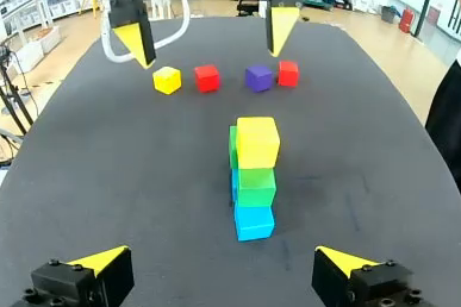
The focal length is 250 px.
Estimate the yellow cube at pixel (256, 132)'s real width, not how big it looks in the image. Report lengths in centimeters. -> Just about 3.2 centimetres.
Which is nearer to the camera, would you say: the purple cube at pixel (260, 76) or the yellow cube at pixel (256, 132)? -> Going with the yellow cube.
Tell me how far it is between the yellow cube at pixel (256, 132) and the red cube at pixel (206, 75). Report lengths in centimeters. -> Around 20.2 centimetres, point to point.
